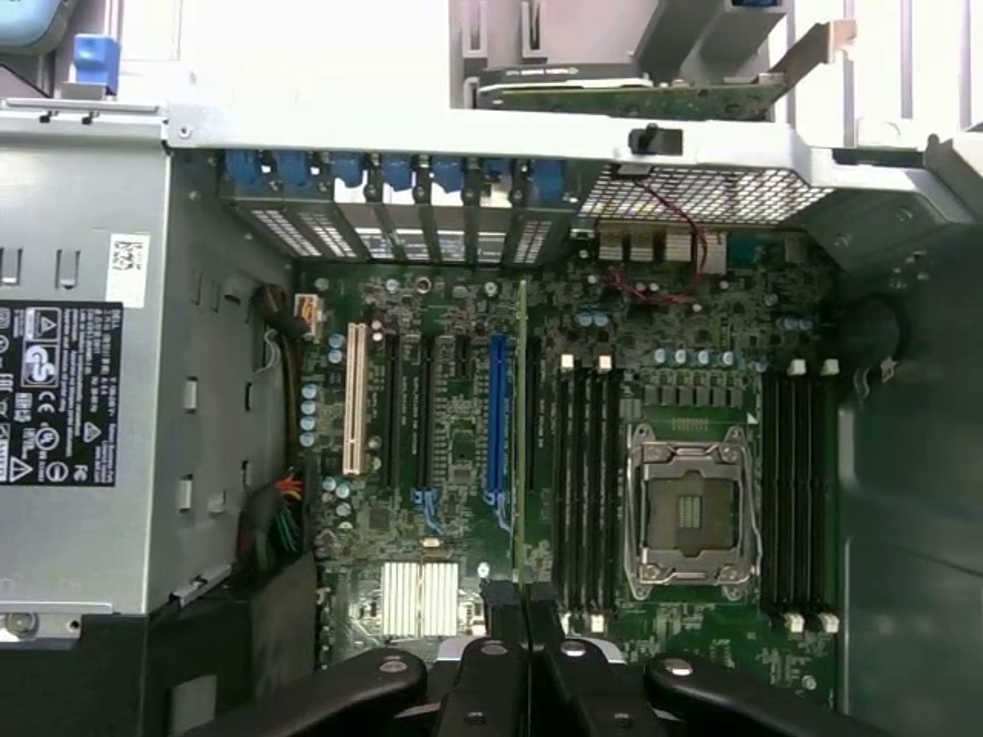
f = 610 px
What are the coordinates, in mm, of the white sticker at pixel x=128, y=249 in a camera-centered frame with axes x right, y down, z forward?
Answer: (-128, -45, 211)
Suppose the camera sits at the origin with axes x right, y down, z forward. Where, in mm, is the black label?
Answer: (-150, -10, 208)
